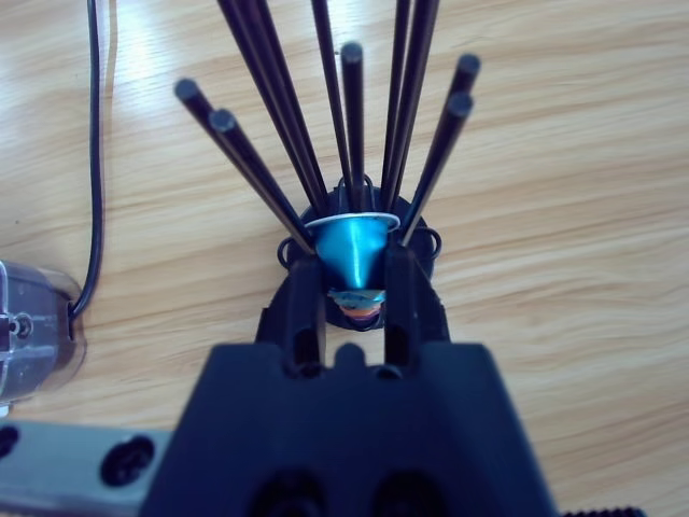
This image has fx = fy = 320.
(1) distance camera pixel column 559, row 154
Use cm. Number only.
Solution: 25.4
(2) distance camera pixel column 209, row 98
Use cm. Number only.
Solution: 27.0
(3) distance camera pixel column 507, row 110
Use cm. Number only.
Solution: 26.0
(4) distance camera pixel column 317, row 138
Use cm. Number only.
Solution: 26.1
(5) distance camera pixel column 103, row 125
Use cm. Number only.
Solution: 26.8
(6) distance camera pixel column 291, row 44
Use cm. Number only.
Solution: 27.6
